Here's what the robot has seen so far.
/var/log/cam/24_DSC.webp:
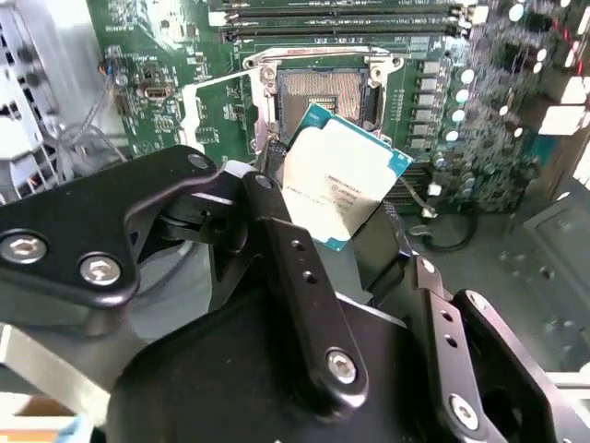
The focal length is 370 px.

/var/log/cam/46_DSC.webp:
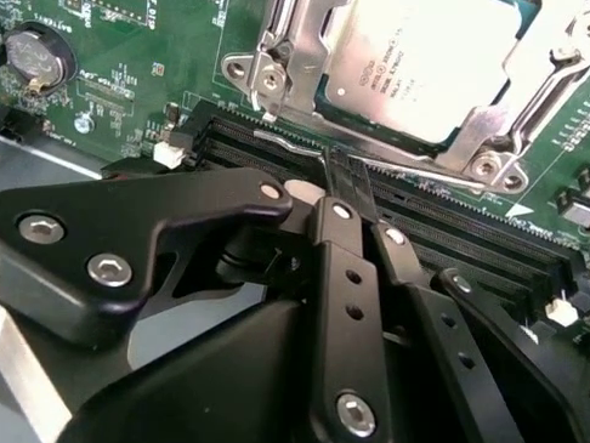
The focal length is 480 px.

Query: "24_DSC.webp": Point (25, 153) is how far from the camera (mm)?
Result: Roughly 186 millimetres
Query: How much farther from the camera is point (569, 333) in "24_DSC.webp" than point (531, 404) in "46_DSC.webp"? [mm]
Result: 101 millimetres
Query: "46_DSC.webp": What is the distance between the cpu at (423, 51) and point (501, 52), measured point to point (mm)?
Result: Roughly 19 millimetres
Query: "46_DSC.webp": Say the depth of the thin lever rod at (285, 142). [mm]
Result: Roughly 158 millimetres
